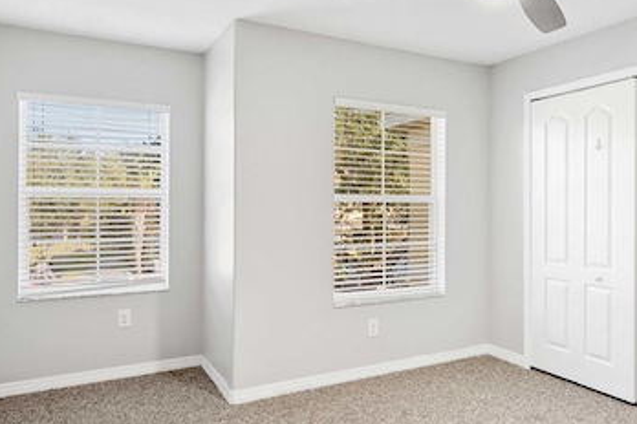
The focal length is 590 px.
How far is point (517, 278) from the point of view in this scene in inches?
177

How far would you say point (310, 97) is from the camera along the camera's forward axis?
13.7ft

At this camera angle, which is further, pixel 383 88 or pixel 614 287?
pixel 383 88

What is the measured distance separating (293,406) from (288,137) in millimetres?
1774

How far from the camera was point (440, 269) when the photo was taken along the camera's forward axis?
185 inches

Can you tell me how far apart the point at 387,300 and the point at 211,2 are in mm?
2345

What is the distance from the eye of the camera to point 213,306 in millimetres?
4488

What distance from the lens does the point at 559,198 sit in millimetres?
4061

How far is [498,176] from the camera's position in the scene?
4.69 m

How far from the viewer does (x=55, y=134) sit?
4474mm

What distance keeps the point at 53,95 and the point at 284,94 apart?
5.19ft

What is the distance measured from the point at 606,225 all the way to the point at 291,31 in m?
2.50

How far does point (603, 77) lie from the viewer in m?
3.68

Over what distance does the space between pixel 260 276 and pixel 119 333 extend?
129cm

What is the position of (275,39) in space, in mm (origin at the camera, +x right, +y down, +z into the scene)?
(-261, -1150, 4078)

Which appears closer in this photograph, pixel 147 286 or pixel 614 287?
pixel 614 287

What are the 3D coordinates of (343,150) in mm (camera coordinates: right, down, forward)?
(199, -446, 4364)

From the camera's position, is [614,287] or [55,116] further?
[55,116]

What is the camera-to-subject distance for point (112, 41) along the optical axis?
15.0 ft

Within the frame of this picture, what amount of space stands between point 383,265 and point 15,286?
8.22 ft

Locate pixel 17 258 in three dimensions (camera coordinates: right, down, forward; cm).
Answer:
(-197, 32, 436)
